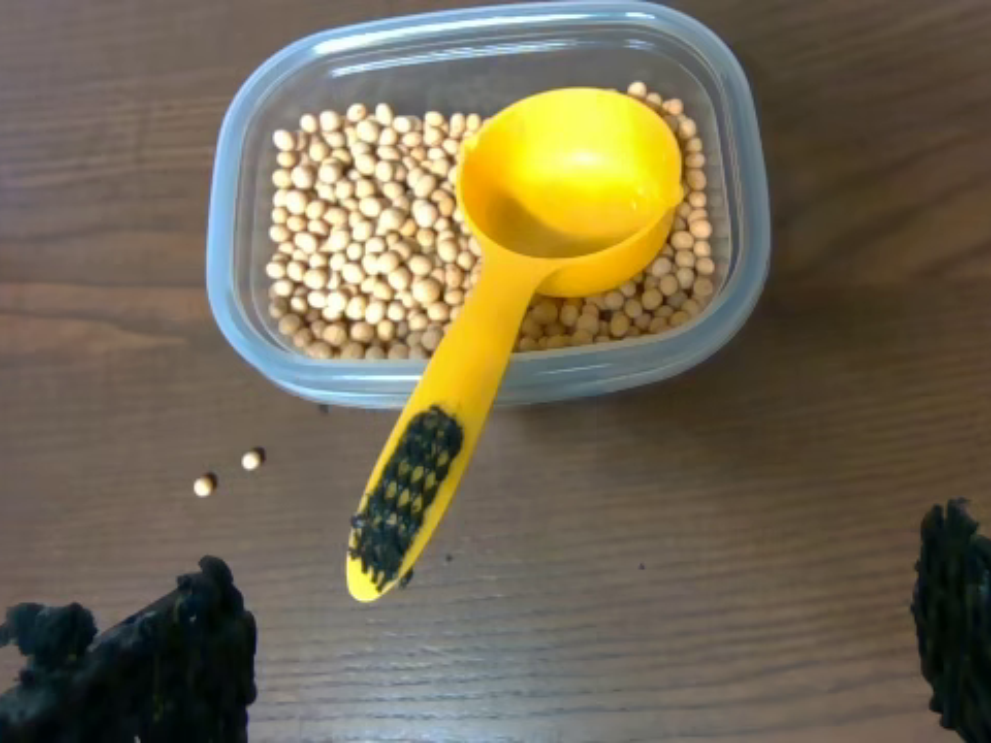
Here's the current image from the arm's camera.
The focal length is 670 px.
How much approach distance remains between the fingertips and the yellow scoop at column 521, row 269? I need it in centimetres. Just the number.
10.6
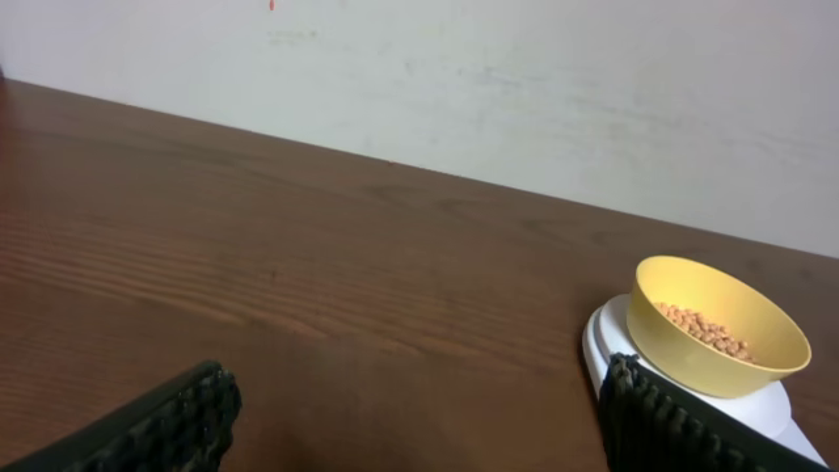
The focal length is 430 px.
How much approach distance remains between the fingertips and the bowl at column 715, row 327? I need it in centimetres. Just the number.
20.6
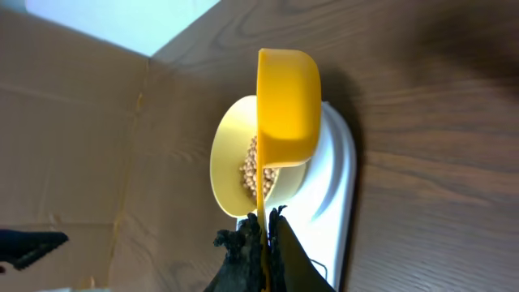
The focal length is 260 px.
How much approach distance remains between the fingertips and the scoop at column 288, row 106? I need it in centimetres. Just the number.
3.6
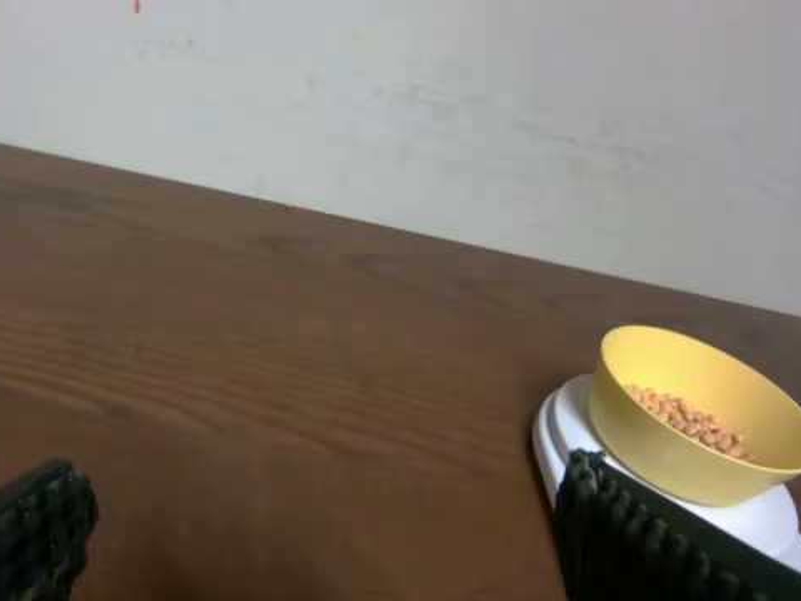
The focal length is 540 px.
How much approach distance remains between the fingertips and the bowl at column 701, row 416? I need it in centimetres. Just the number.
20.6
